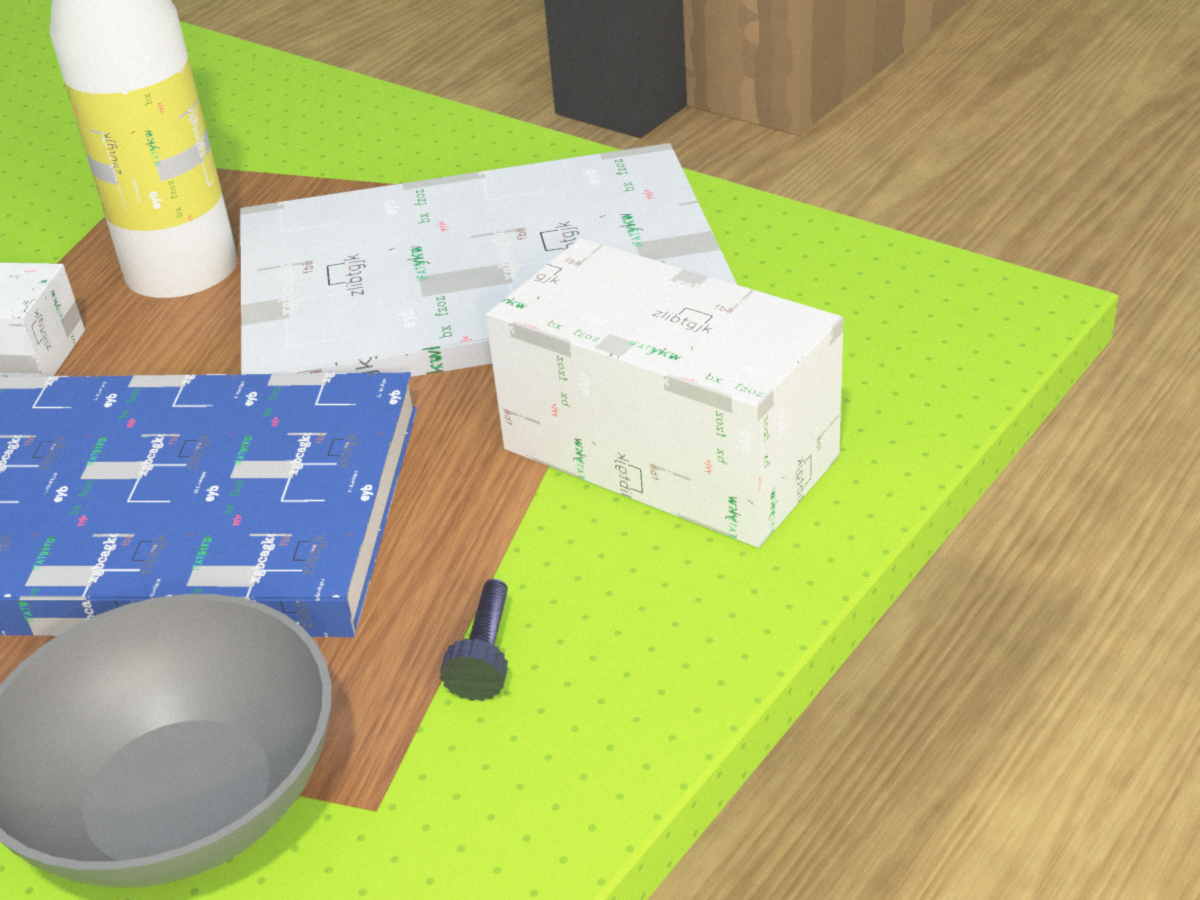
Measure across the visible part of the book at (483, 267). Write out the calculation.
Real span ≈ 23.9 cm
Endpoints: (241, 305), (712, 233)
Span in the image = sqrt((712 - 241)^2 + (305 - 233)^2) = 476 px
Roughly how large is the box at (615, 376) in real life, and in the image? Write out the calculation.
Real span ≈ 15.4 cm
Endpoints: (489, 338), (839, 443)
Span in the image = sqrt((839 - 489)^2 + (443 - 338)^2) = 365 px
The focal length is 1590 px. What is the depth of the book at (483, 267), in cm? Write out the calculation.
Distance from the camera = focal length * real span / span in the image = 1590 * 23.9 / 476 = 79.8 cm
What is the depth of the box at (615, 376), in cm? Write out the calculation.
Distance from the camera = focal length * real span / span in the image = 1590 * 15.4 / 365 = 67.1 cm
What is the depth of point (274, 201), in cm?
89.3
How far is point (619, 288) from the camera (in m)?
0.663
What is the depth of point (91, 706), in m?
0.574
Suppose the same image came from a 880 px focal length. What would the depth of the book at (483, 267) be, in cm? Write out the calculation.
Distance from the camera = focal length * real span / span in the image = 880 * 23.9 / 476 = 44.2 cm
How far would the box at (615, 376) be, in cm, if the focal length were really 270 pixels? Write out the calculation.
Distance from the camera = focal length * real span / span in the image = 270 * 15.4 / 365 = 11.4 cm
